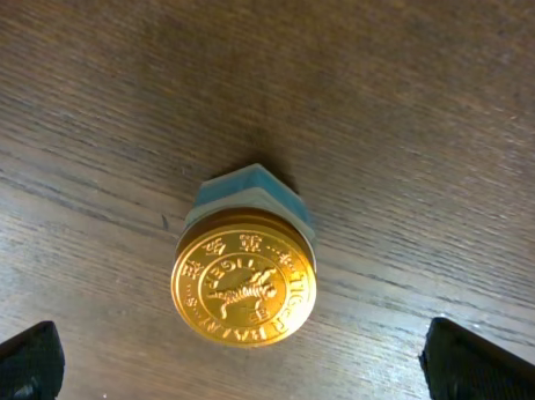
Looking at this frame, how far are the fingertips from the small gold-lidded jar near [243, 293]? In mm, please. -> 12
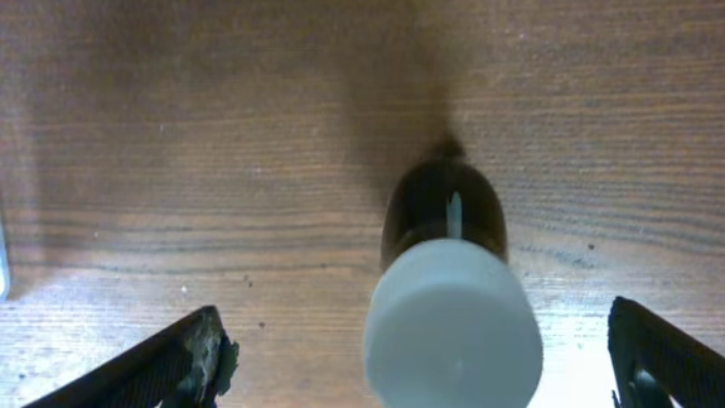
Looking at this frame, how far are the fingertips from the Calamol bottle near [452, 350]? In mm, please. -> 34
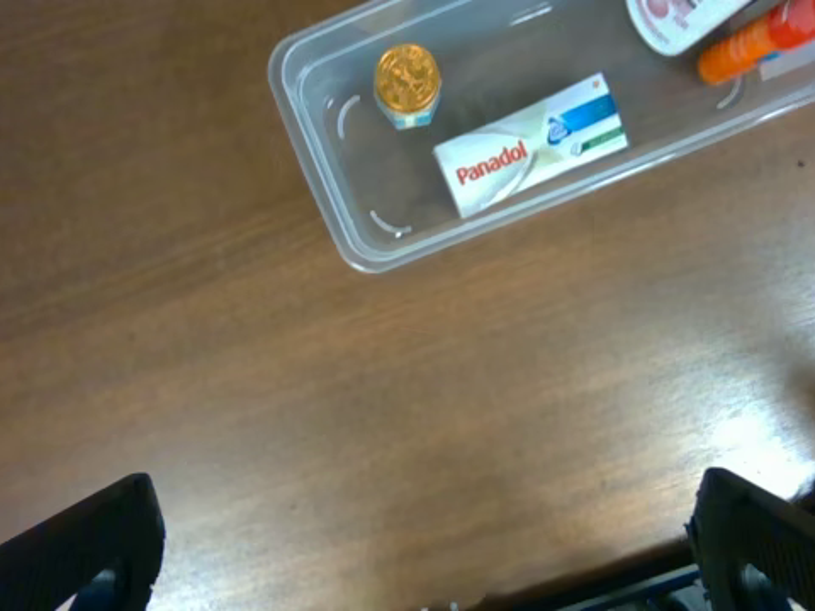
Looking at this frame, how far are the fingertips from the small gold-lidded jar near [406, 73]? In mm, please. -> 298
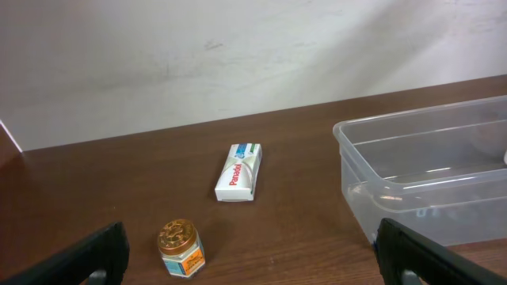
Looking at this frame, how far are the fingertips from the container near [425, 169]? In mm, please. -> 346
